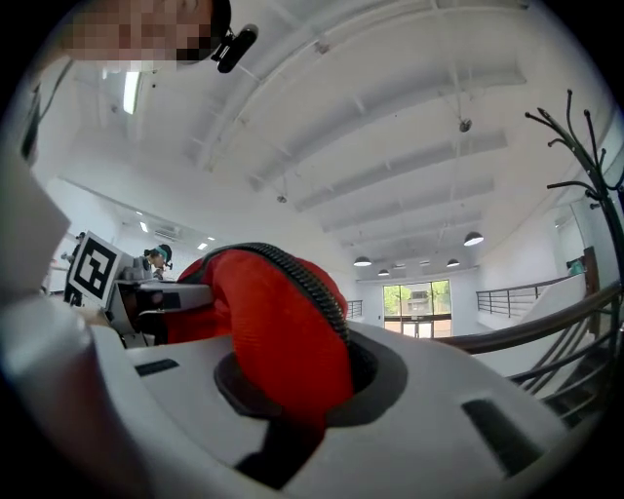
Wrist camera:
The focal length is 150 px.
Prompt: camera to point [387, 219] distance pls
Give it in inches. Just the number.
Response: 179.7

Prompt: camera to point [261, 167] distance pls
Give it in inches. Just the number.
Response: 114.6

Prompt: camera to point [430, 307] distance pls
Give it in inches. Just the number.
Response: 232.9

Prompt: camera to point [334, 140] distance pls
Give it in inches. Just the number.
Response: 83.3

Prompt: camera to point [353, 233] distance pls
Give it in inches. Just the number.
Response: 225.3

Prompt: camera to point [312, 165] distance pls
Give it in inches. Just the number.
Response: 116.5

